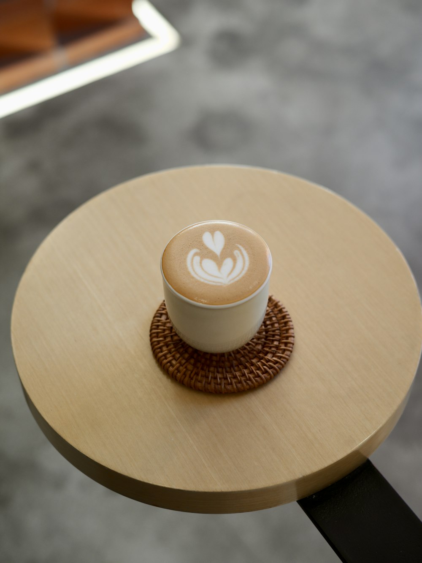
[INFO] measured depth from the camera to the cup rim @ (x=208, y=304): 65.5 cm.
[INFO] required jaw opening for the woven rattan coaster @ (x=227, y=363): 10.9 cm.
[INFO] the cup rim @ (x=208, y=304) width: 8.0 cm.
